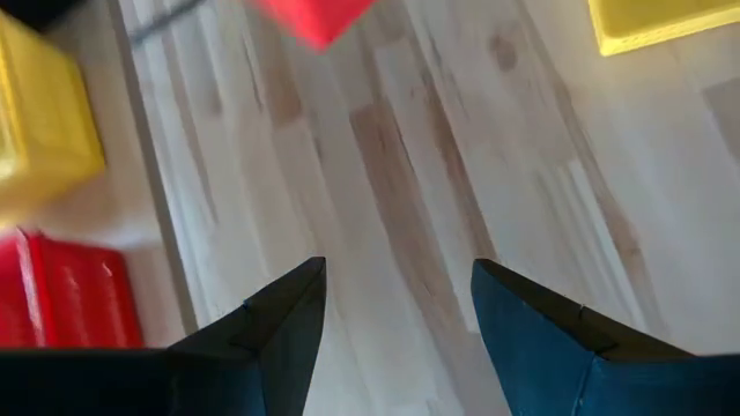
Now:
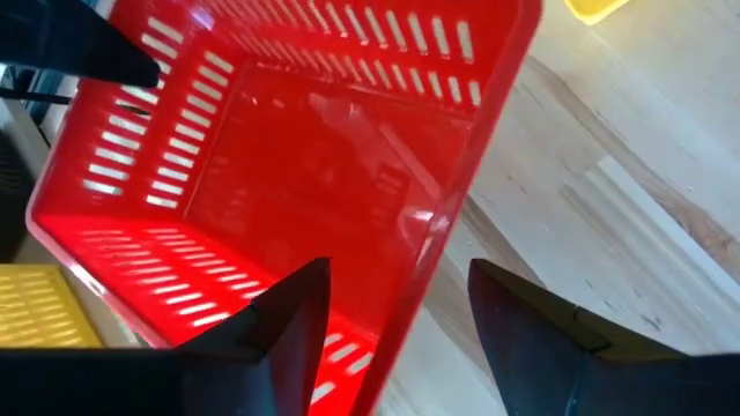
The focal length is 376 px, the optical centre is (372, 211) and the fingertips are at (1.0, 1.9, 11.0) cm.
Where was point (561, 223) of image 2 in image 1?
[523, 201]
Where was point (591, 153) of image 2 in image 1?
[566, 153]
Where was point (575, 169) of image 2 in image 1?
[550, 162]
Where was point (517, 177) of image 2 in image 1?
[504, 152]
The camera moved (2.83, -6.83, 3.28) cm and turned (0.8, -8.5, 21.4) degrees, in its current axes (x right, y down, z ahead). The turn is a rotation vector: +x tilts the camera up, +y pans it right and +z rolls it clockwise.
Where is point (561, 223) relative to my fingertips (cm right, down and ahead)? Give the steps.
Match in image 1: (523, 201)
Lens distortion: small
Without the rotation = (523, 201) rotated by (-0.8, 8.5, -21.4) degrees = (576, 136)
Disparity in y = 136 − 223 = -87 px
Pixels from centre = 136 − 211 = -75 px
Depth = (focal length × move down − pixels from centre × move ahead) / disparity = (376 × (-6.83) − (-75) × 3.28) / (-87) = (-2568.08 − (-246)) / (-87) = -2322.08 / (-87) = 26.7 cm
Right of the camera = (x − centre x) × depth / focal length = (561 − 372) × 26.7 / 376 = 13.4 cm
Down from the camera = (y − centre y) × depth / focal length = (223 − 211) × 26.7 / 376 = 0.9 cm
From the fingertips = (right, down, depth) − fingertips = (13.4, 0.9, 26.7) − (1.0, 1.9, 11.0) = (12.4, -1.0, 15.7) cm
If I closed now, would that point be between the fingertips? no
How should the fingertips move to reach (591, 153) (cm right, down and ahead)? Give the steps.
Match in image 1: (566, 153)
Lens distortion: small
Without the rotation = (566, 153) rotated by (-0.8, 8.5, -21.4) degrees = (603, 70)
Disparity in y = 70 − 153 = -83 px
Pixels from centre = 70 − 211 = -141 px
Depth = (focal length × move down − pixels from centre × move ahead) / disparity = (376 × (-6.83) − (-141) × 3.28) / (-83) = (-2568.08 − (-462.48)) / (-83) = -2105.6 / (-83) = 25.4 cm
Right of the camera = (x − centre x) × depth / focal length = (591 − 372) × 25.4 / 376 = 14.8 cm
Down from the camera = (y − centre y) × depth / focal length = (153 − 211) × 25.4 / 376 = -3.9 cm
From the fingertips = (right, down, depth) − fingertips = (14.8, -3.9, 25.4) − (1.0, 1.9, 11.0) = (13.8, -5.8, 14.4) cm
If I closed now, would that point be between the fingertips? no
